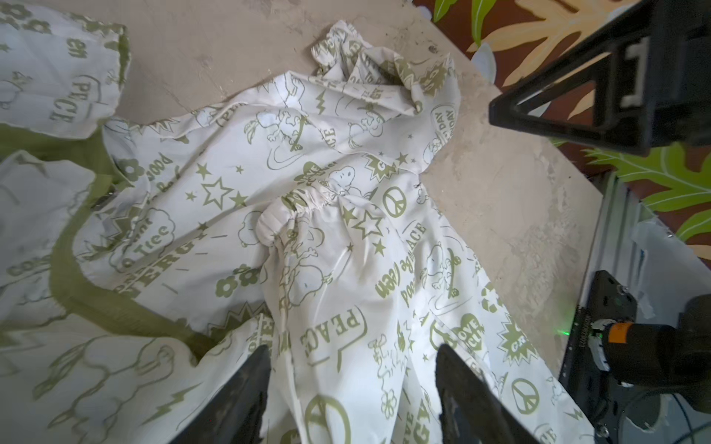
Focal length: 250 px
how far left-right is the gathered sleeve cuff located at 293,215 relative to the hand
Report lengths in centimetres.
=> 4.8 centimetres to the left
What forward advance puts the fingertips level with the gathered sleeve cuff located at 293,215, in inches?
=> 4.6 inches
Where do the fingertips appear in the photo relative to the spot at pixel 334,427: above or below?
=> above
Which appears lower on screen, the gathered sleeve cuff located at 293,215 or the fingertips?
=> the fingertips
